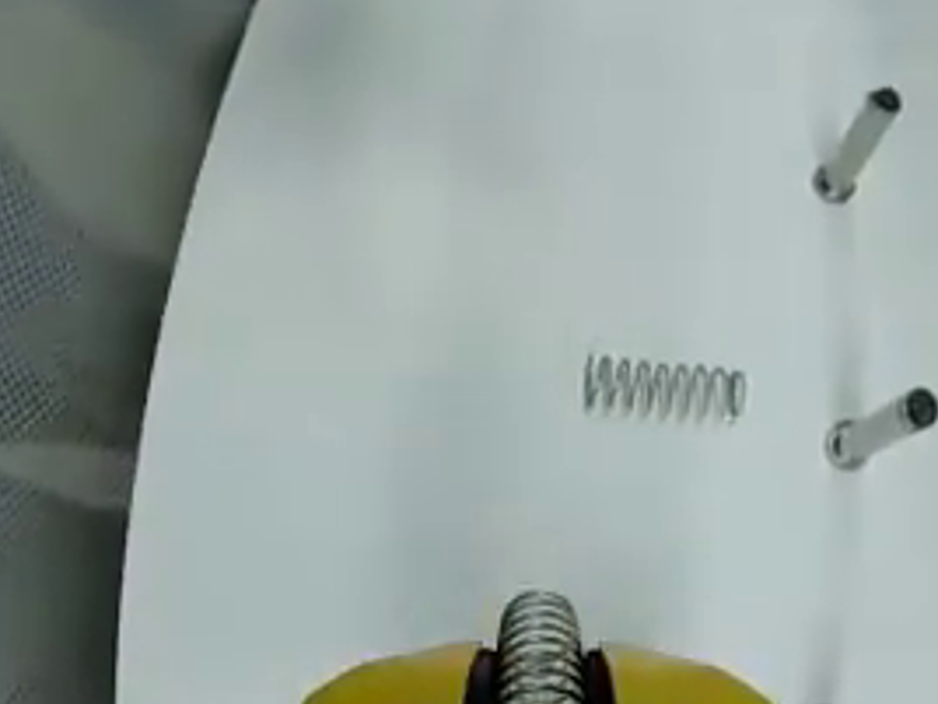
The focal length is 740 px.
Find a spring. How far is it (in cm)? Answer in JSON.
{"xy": [631, 387], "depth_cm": 24.4}
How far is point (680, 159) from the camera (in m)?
0.27
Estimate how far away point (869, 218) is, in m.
0.26
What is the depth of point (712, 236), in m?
0.26
